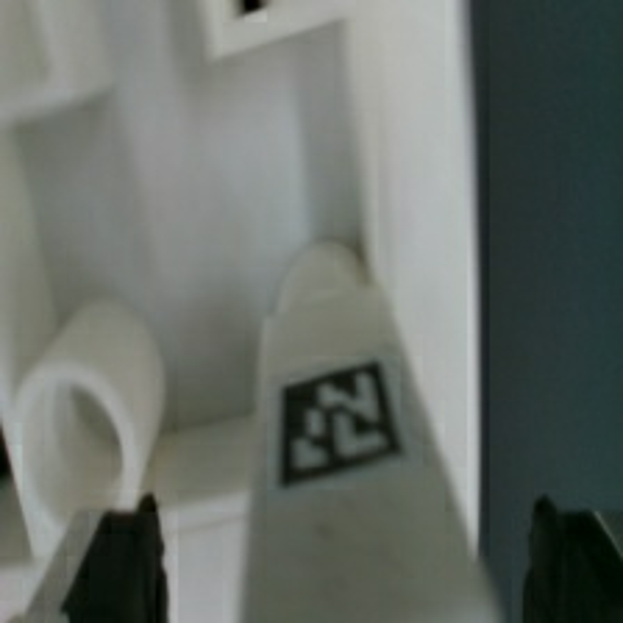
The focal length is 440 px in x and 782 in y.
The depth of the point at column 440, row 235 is 4.3 in.
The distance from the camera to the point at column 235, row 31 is 4.0 in.
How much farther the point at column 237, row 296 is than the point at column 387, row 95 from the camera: 1.4 in.
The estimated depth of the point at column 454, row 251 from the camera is 4.3 in.
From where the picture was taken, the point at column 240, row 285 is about 5.4 in away.
